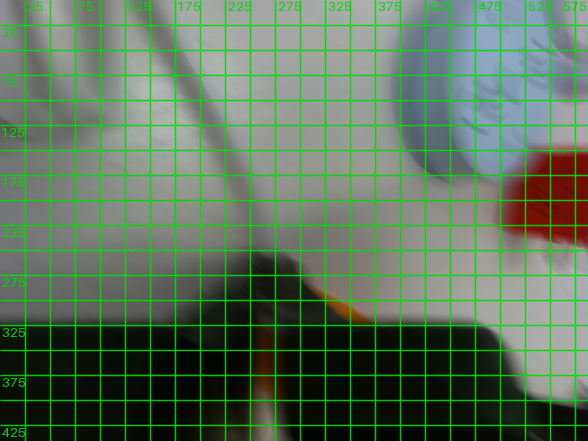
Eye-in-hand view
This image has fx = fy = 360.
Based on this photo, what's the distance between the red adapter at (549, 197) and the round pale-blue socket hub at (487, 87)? 11.2cm
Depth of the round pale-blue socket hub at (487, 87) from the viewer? 17.2cm
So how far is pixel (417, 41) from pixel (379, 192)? 7.5cm
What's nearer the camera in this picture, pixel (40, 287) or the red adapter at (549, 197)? pixel (40, 287)
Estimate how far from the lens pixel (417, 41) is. 17.3cm
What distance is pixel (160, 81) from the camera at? 11.9cm
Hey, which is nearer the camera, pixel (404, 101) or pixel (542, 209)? pixel (404, 101)
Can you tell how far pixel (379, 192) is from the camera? 18.4cm
